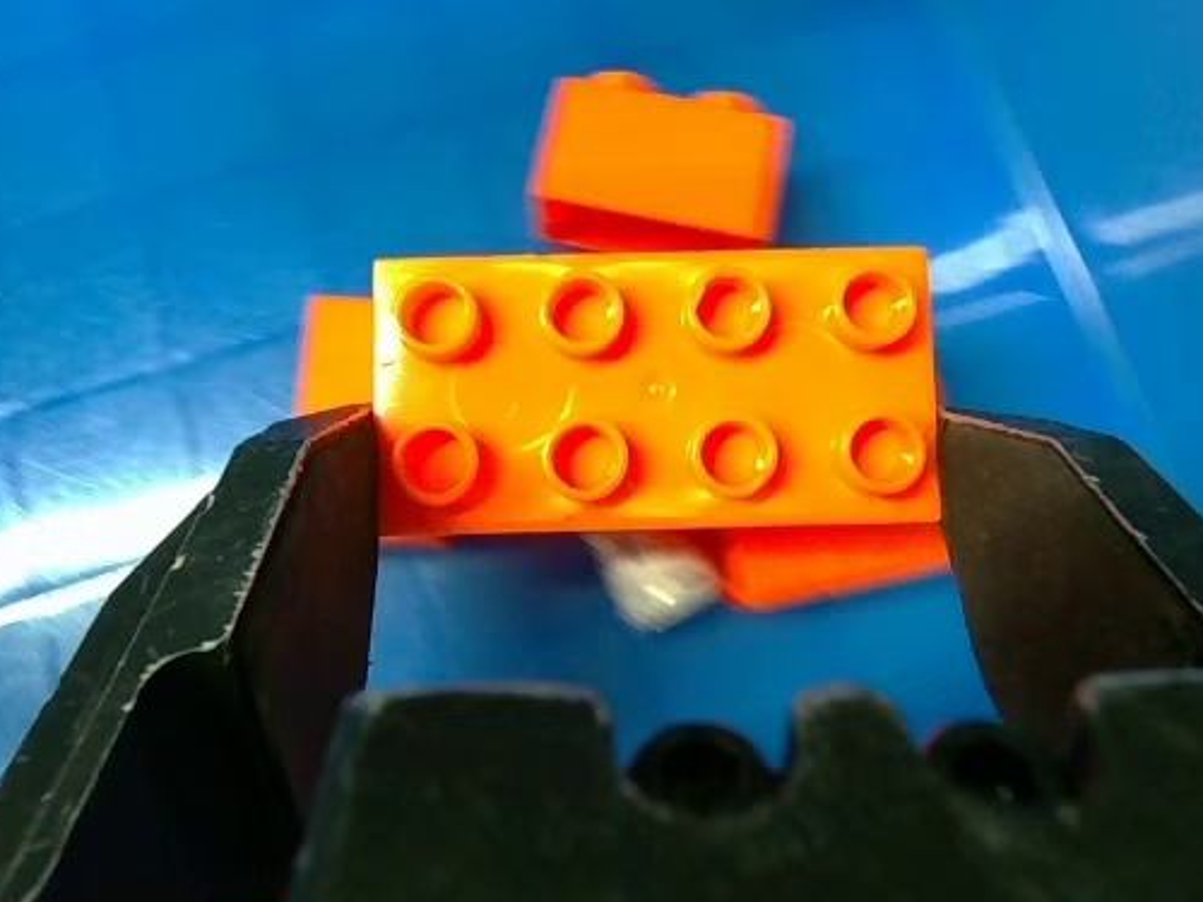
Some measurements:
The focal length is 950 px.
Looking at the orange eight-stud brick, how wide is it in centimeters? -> 2.9 cm
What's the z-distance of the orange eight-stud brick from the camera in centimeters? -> 10.0 cm
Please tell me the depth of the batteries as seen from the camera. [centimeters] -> 11.1 cm
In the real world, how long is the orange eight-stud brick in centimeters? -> 5.9 cm
